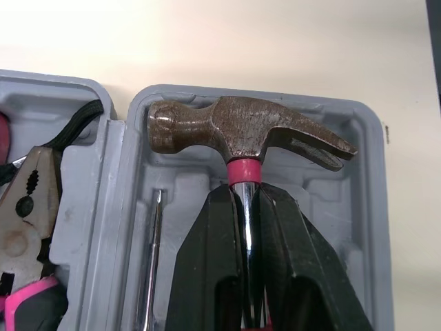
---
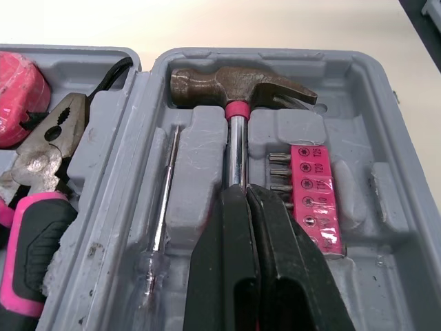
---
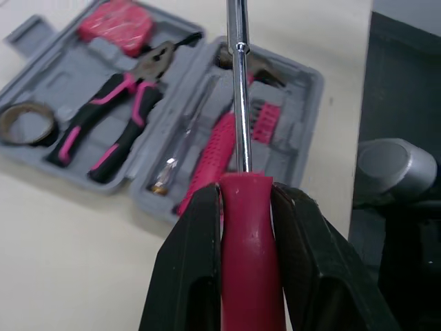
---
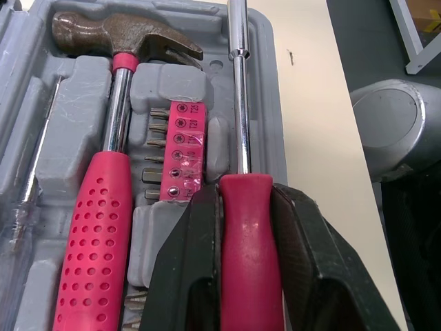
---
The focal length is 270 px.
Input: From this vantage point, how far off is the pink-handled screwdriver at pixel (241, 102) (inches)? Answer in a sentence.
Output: The camera is 4 inches from the pink-handled screwdriver at pixel (241, 102).
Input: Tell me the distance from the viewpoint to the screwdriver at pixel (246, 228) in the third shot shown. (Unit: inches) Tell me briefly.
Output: Roughly 3 inches from the viewpoint.
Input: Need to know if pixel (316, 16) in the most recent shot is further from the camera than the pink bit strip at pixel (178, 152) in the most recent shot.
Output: yes
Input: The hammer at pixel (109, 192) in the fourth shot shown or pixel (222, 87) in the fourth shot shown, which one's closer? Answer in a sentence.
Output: It looks like the hammer at pixel (109, 192) in the fourth shot shown is nearer.
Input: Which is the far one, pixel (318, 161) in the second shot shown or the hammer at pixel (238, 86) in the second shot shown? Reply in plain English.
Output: Farther: the hammer at pixel (238, 86) in the second shot shown
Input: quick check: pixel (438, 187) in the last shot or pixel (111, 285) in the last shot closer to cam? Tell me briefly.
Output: Closer: pixel (111, 285) in the last shot
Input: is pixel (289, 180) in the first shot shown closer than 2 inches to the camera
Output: no
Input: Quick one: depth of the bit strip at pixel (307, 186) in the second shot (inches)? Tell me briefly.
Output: Depth: 4 inches.
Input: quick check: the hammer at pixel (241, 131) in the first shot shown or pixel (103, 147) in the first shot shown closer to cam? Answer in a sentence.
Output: The hammer at pixel (241, 131) in the first shot shown is in front.
